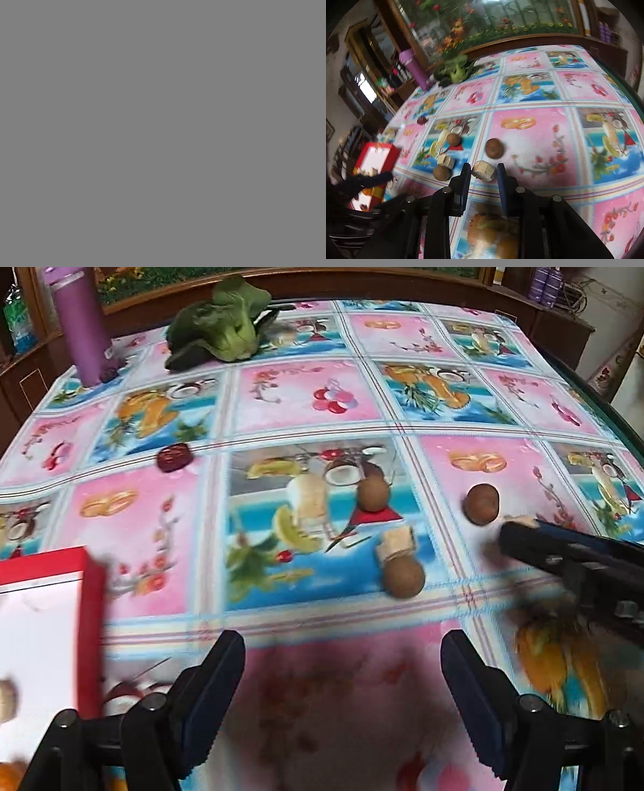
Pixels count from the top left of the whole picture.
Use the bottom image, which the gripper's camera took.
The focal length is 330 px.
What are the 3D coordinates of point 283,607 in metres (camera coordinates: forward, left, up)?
(0.167, 0.020, -0.040)

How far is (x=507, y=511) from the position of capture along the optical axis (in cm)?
20.8

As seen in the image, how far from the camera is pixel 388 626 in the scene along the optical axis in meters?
0.160

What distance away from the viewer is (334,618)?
0.163 metres

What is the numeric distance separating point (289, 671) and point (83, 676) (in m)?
0.105

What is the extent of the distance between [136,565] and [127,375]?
314mm

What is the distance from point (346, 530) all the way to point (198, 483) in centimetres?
10.9

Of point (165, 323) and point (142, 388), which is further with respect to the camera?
point (165, 323)

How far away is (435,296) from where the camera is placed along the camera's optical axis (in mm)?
1016

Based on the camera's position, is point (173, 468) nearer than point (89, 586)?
No

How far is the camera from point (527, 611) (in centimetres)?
16.2

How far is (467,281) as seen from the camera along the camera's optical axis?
0.963 metres

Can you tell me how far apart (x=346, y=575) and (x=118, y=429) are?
0.262 m

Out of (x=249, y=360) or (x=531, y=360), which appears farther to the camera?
(x=531, y=360)

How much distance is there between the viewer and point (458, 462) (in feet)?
0.772

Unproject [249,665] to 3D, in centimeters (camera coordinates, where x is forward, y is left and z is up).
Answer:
(14.8, 3.6, -6.5)

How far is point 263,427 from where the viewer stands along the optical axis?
0.258m
